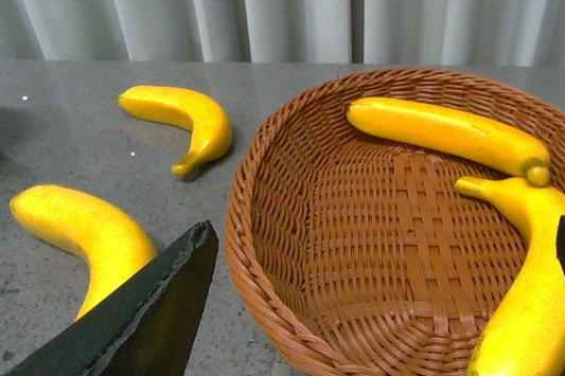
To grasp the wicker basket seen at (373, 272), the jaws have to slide right.
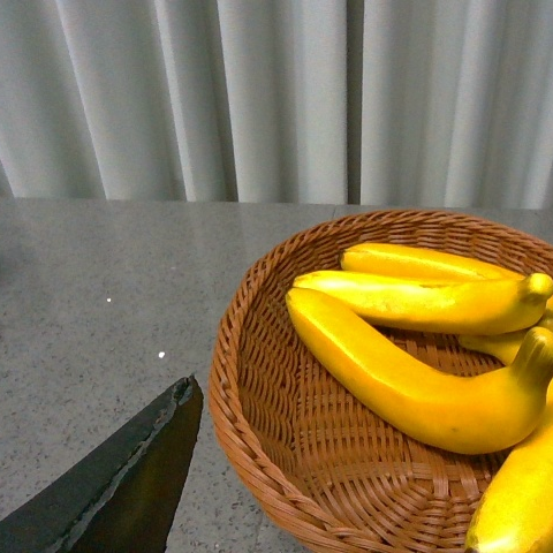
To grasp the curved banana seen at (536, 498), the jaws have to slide right.
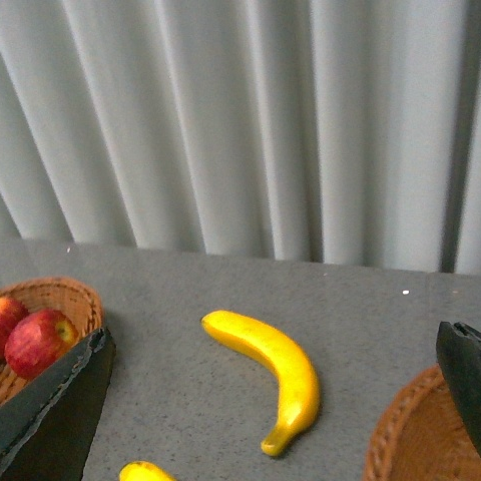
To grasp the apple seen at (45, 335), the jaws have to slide left.
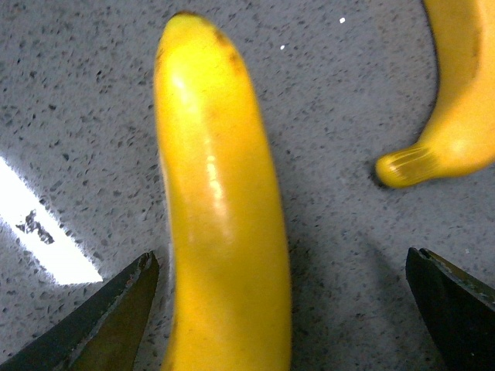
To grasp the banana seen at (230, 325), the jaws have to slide left.
